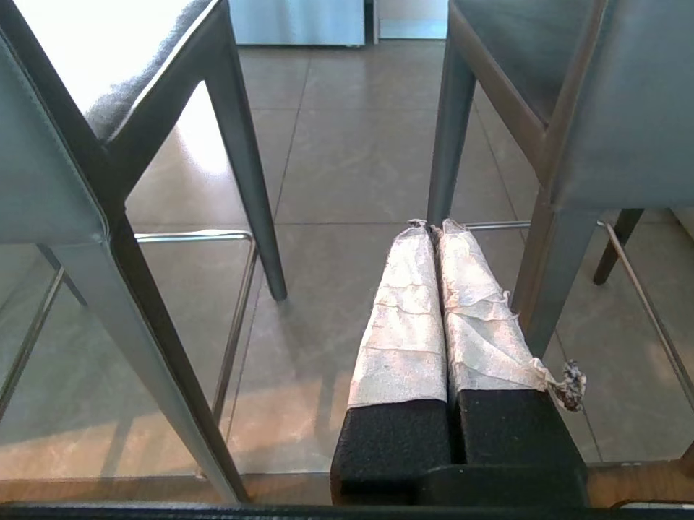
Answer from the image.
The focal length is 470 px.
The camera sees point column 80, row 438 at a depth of 78 cm.
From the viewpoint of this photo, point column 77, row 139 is 29 cm away.
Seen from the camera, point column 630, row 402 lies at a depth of 77 cm.
